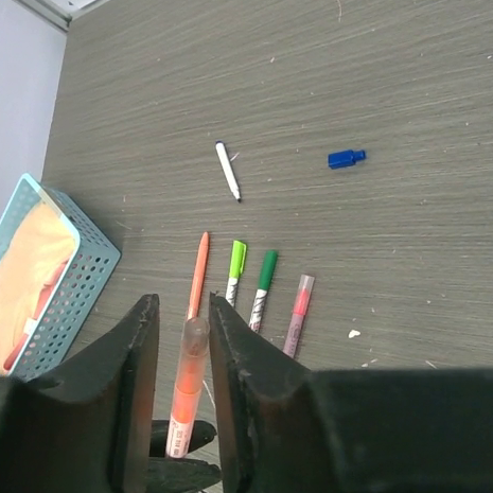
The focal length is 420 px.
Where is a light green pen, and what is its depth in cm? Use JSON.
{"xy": [238, 260], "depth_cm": 45.6}
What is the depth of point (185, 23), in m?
0.592
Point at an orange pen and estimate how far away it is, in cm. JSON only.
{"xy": [199, 270], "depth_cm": 48.8}
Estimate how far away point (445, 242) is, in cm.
34.1
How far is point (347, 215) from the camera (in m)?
0.397
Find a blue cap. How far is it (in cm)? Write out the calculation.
Location: (341, 159)
Edges: (329, 162), (364, 154)
Size in pixels = √((364 - 329)² + (162 - 154)²) = 36 px
Physical size ≈ 3.2 cm
Depth = focal length × physical size / size in pixels = 420 × 3.2 / 36 = 37.3 cm
